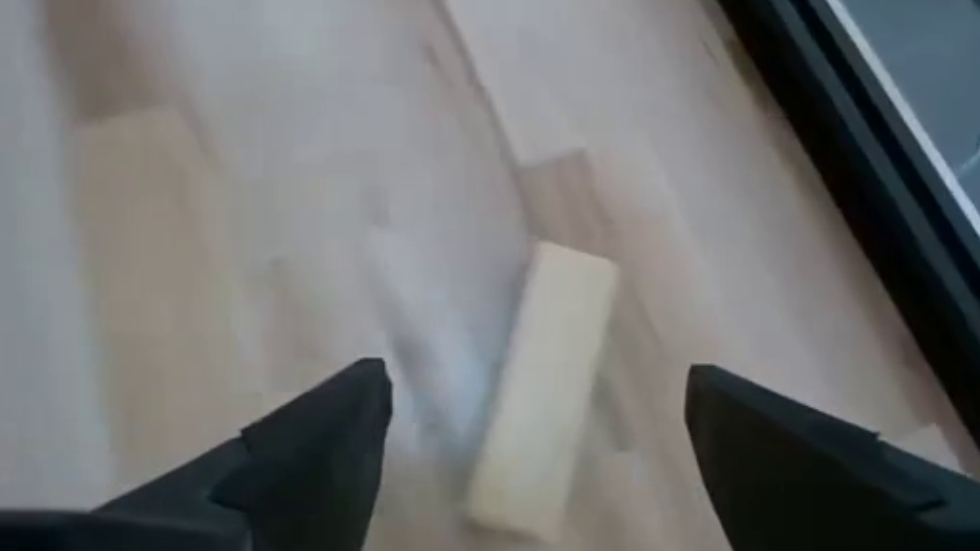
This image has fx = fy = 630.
aligned with the long tan wooden-looking rectangular block at [529, 452] within 0.03 m? Answer in JSON. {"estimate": false}
From this vantage point, how far off is the long tan wooden-looking rectangular block at [529, 452]? I need it in meters. Answer in JSON. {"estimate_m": 0.160}
